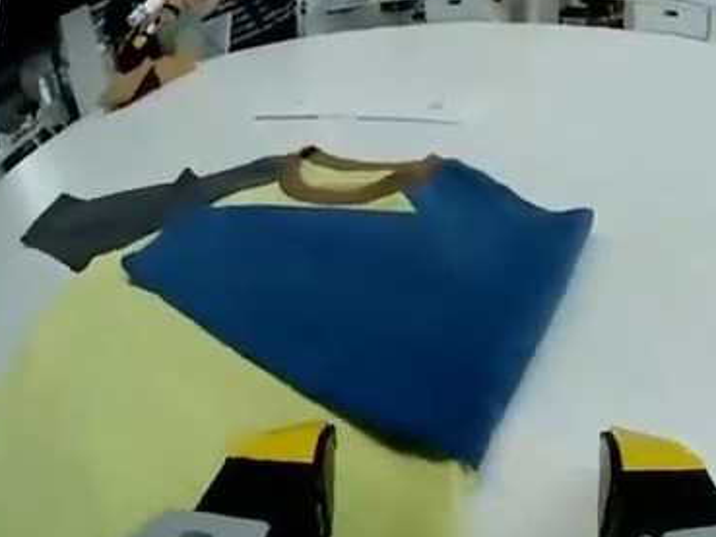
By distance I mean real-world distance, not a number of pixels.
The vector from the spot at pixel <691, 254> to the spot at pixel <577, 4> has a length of 472 cm.
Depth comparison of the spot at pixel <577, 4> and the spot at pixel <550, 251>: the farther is the spot at pixel <577, 4>.
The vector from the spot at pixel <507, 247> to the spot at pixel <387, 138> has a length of 20 cm.
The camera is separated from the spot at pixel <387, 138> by 36 cm.
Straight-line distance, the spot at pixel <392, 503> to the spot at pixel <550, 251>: 14 cm.
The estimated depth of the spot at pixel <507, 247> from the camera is 20 cm.
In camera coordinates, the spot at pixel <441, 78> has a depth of 48 cm.
